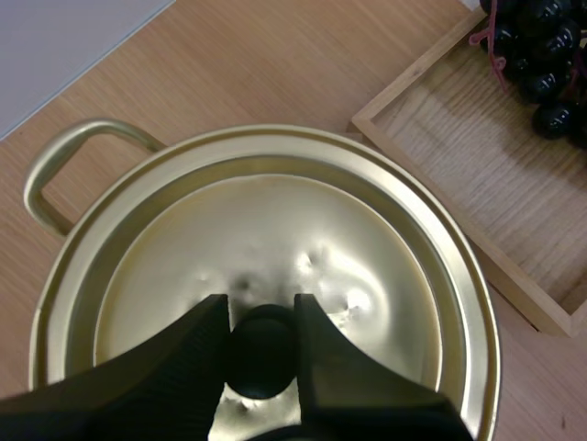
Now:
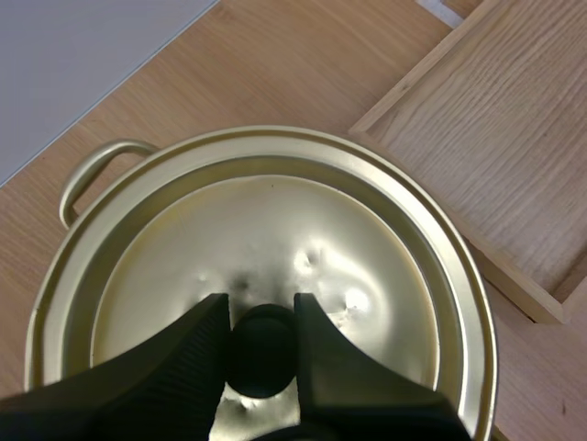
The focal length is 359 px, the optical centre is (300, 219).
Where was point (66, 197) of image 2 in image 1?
[32, 181]
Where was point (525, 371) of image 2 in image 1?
[525, 382]
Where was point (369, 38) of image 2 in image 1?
[379, 17]
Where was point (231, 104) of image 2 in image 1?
[227, 83]
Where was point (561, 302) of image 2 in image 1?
[570, 314]
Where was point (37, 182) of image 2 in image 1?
[13, 159]
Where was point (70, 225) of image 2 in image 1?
[36, 213]
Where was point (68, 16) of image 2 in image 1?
out of view
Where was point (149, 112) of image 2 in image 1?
[138, 88]
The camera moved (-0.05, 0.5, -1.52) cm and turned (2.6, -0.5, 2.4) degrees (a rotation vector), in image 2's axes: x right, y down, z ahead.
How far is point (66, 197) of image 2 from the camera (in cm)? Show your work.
Match in image 1: (32, 181)
Lens distortion: small
Corrected for the turn = (32, 181) rotated by (-2.6, 0.5, -2.4) degrees = (37, 209)
Disparity in x = 37 − 66 = -29 px
Pixels from centre = 37 − 300 = -263 px
Depth = (focal length × move right − pixels from centre × move ahead) / disparity = (359 × (-0.05) − (-263) × (-1.52)) / (-29) = (-17.95 − 399.76) / (-29) = -417.71 / (-29) = 14.4 cm
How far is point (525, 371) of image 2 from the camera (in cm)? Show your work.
Match in image 1: (525, 382)
Lens distortion: small
Corrected for the turn = (525, 382) rotated by (-2.6, 0.5, -2.4) degrees = (541, 393)
Disparity in y = 393 − 371 = 22 px
Pixels from centre = 393 − 219 = 174 px
Depth = (focal length × move down − pixels from centre × move ahead) / disparity = (359 × 0.5 − 174 × (-1.52)) / 22 = (179.5 − (-264.48)) / 22 = 443.98 / 22 = 20.2 cm
